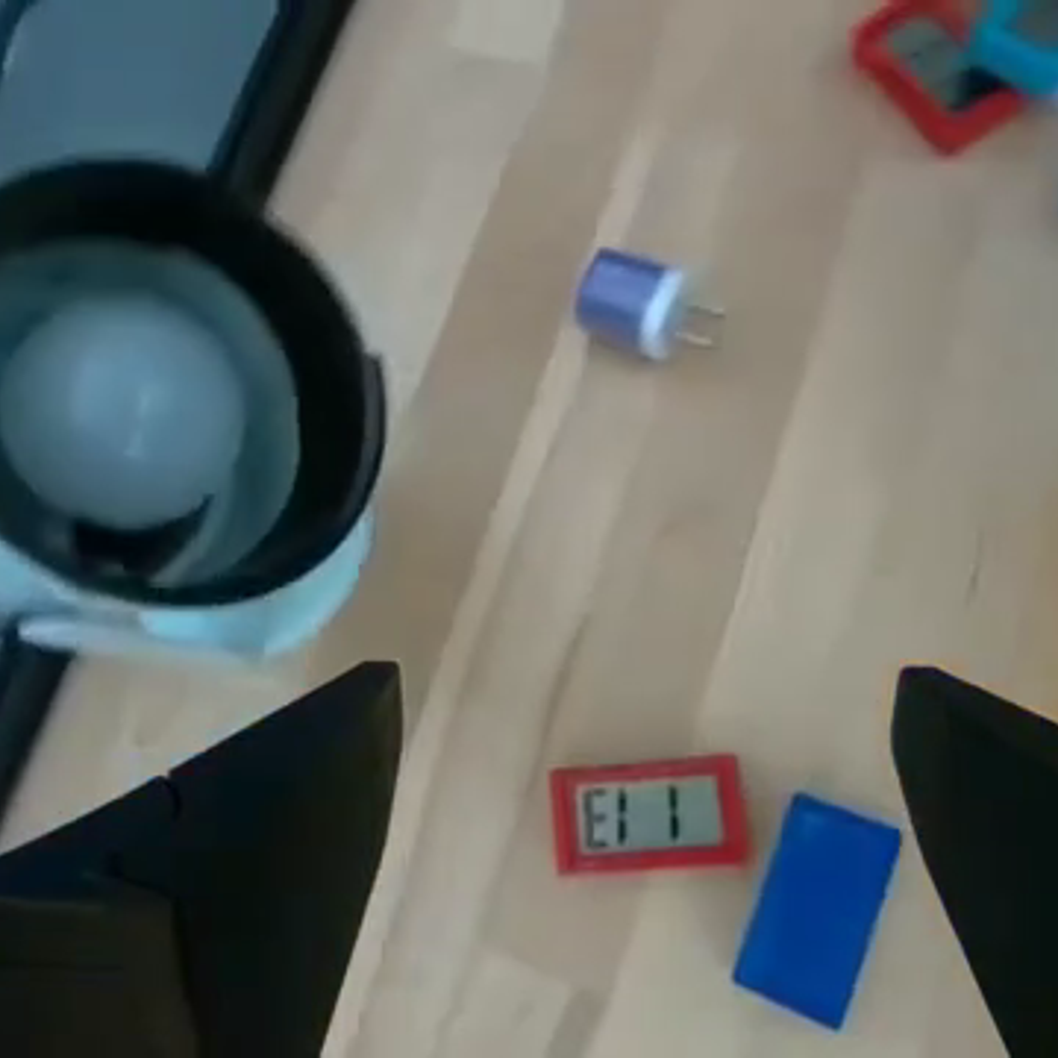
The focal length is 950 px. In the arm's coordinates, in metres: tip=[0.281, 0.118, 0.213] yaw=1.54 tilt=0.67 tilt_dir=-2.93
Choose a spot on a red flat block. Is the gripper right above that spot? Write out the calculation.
Red flat block: at (653, 818)
Spot straight below the gripper: (711, 786)
Offset right in the picture ≈ -0.019 m
Offset up in the picture ≈ -0.010 m
Picture right, in the arm's axes = (cos(yaw), sin(yaw)) = (cos(1.54), sin(1.54)) = (0.031, 1.000)
Picture up, in the arm's axes = (-sin(yaw), cos(yaw)) = (-1.000, 0.031)
Move = offset right × picture right + offset up × picture up = -0.019 × (0.031, 1.000) + (-0.010) × (-1.000, 0.031) = (0.009, -0.019) m
Goal = tip + move = (0.281, 0.118) + (0.009, -0.019) = (0.290, 0.099) m
Length of the move = √(0.009² + (-0.019)²) = 0.021 m
Lined up (within 0.02 m)? 0.021 ≥ 0.02, so no
